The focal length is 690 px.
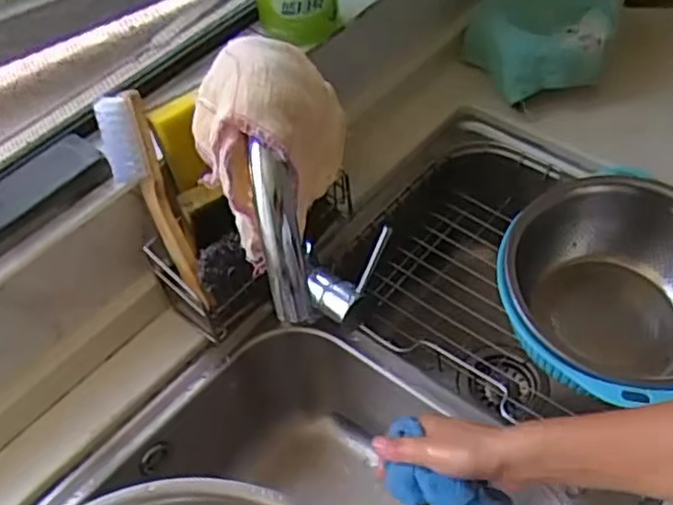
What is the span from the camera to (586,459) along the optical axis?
47.1 cm

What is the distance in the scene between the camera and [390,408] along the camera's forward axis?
28.50 inches

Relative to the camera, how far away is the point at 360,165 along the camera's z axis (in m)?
0.959

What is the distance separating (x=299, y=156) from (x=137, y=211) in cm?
24.8

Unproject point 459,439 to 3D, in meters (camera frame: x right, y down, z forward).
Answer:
(0.095, 0.144, 0.517)

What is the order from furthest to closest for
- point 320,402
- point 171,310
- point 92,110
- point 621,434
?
1. point 320,402
2. point 171,310
3. point 92,110
4. point 621,434

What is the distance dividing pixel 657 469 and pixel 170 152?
1.524 feet

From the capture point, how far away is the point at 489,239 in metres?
0.859

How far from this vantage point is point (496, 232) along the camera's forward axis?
860 mm

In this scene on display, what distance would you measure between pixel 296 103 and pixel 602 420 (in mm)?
301

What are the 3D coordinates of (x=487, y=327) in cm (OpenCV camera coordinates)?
(17.2, 8.5, 76.9)

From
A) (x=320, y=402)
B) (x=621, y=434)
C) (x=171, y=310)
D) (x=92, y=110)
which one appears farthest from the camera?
(x=320, y=402)

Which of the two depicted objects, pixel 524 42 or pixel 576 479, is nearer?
pixel 576 479

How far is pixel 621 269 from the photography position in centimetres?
74.4

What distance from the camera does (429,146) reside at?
2.941 ft

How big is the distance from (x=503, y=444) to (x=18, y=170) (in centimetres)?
45.4

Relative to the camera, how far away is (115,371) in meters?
0.676

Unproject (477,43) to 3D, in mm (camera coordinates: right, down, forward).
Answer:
(180, -261, 901)

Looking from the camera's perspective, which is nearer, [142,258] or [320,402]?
[142,258]

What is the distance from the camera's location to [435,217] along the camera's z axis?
86.8 cm

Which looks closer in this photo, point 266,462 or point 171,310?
point 171,310

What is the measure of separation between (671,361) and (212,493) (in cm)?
47.1

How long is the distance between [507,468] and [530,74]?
1.726ft
